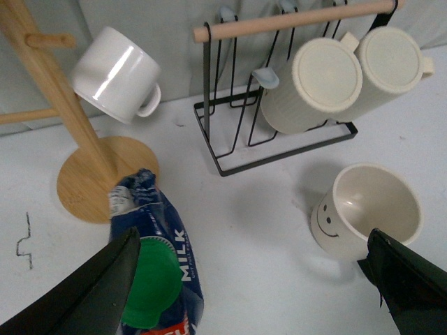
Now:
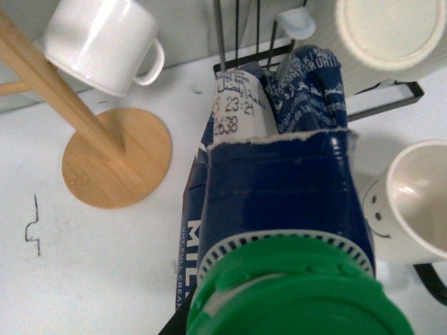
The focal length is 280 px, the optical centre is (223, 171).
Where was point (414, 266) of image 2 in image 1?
[358, 262]
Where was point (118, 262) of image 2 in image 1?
hidden
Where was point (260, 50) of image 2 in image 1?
[233, 93]
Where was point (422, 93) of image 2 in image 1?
[357, 131]
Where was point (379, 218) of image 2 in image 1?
[329, 221]
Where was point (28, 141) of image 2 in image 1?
[20, 163]
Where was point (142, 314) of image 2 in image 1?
hidden
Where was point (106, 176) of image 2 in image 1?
[100, 195]
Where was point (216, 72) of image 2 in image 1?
[196, 109]
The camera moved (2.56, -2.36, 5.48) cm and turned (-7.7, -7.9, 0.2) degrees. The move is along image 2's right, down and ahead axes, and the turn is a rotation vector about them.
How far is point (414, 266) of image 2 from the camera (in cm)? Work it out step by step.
In image 1: (358, 262)
Lens distortion: small
Corrected for the turn = (358, 262) rotated by (7.7, 7.9, -0.2) degrees = (404, 227)
Parallax in y = 227 - 266 = -39 px
Pixels from centre = 227 - 171 = 56 px
Depth = (focal length · move down - pixels from centre · move ahead) / parallax = (280 · (-2.36) - 56 · 5.48) / (-39) = (-660.8 - 306.88) / (-39) = -967.68 / (-39) = 24.8 cm
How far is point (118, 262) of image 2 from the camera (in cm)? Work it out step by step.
In image 1: hidden, so can't triangulate
Estimated depth ≈ 28.3 cm
